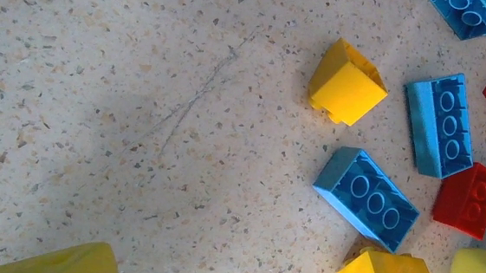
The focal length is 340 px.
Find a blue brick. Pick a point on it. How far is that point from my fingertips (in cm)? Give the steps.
Where the fingertips would meet: pixel (281, 263), depth: about 9.3 cm
Blue brick: pixel (353, 184), depth: about 19.7 cm
Ahead = object depth - fingertip depth = 19.7 - 9.3 = 10.4 cm
Right of the fingertips: about 4.3 cm
Down from the fingertips: about -0.8 cm
Distance = sqrt(ahead^2 + right^2 + down^2) = sqrt(10.4^2 + 4.3^2 + (-0.8)^2) = 11.3 cm
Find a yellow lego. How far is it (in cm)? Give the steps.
Location: (345, 86)
Edge pixels: (319, 64), (370, 110)
Size in pixels = sqrt((370 - 319)^2 + (110 - 64)^2) = 69 px
Actual size: about 3.9 cm
Distance = focal length * actual size / size in pixels = 340 * 3.9 / 69 = 19.2 cm
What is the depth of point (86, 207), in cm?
15.5
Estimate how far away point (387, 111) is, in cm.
22.4
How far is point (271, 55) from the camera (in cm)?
18.8
